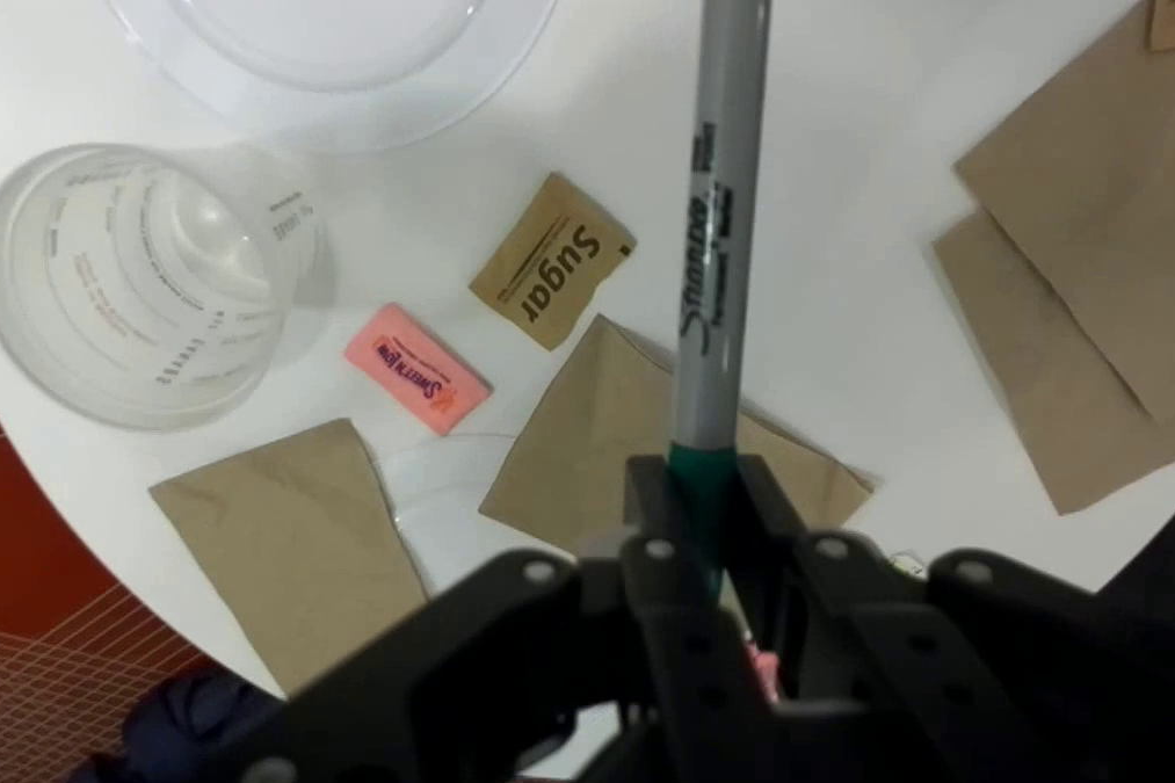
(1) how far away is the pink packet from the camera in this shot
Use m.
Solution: 0.388 m.
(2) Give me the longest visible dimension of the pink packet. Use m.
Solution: 0.061 m.
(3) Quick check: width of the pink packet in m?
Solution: 0.033 m.
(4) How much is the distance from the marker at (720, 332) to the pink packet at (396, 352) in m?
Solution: 0.254 m.
